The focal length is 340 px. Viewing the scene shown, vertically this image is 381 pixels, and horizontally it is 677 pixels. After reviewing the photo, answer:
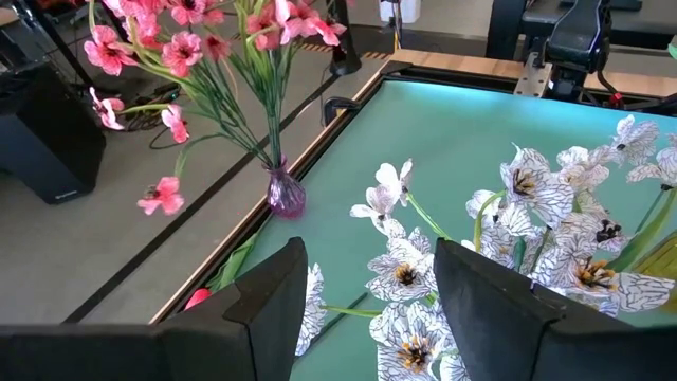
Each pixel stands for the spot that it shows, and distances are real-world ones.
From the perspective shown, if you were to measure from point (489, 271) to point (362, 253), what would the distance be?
41.7 centimetres

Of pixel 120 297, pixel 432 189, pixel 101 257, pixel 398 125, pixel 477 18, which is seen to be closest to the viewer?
pixel 432 189

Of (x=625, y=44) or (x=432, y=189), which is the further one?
(x=625, y=44)

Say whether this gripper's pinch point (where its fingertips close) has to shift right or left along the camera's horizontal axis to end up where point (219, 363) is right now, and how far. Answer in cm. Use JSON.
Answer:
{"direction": "left", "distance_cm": 2.7}

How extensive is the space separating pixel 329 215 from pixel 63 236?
198.7cm

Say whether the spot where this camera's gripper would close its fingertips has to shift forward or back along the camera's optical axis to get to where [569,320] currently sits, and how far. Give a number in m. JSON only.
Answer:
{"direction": "back", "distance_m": 0.051}

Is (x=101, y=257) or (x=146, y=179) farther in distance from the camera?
(x=146, y=179)

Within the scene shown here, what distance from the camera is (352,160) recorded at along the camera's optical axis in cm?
63.0

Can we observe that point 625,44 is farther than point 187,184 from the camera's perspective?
No

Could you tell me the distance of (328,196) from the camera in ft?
1.894

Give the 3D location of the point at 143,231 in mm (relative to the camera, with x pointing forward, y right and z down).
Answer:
(1789, -1042, 197)

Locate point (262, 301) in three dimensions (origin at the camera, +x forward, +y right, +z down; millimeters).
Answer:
(66, -15, 21)

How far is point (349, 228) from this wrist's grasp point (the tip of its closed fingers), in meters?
0.419

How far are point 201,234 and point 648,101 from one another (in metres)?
1.712

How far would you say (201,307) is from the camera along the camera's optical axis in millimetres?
64

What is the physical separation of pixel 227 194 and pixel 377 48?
5.654ft

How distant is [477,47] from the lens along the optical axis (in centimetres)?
258.8

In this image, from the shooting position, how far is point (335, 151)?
65.1 cm

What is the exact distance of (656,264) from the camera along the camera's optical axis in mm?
373

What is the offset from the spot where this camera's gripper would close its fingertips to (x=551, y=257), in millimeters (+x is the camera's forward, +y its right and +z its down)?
(27, 75, 7)

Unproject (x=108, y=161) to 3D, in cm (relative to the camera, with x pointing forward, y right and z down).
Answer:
(226.8, -155.8, -21.6)

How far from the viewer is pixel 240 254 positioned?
0.507m

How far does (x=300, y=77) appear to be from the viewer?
2.684 metres

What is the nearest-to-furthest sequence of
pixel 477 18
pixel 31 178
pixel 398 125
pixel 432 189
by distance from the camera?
1. pixel 432 189
2. pixel 398 125
3. pixel 31 178
4. pixel 477 18

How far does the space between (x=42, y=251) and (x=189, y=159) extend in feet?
2.926

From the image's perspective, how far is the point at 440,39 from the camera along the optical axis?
2758 mm

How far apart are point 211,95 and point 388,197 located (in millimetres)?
240
